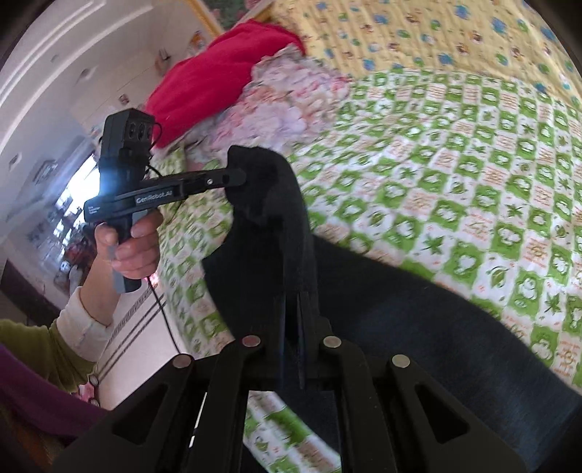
point column 175, row 166 range from camera (centimeters)	49.8
point column 439, row 377 camera range (centimeters)	11.1
depth reading for point column 302, row 250 (centimeters)	13.6
range to point column 347, row 104 (centimeters)	45.0
range to point column 415, row 339 (centimeters)	13.8
point column 309, row 61 depth from viewpoint (centimeters)	46.4
point column 275, row 146 z-depth (centimeters)	46.9
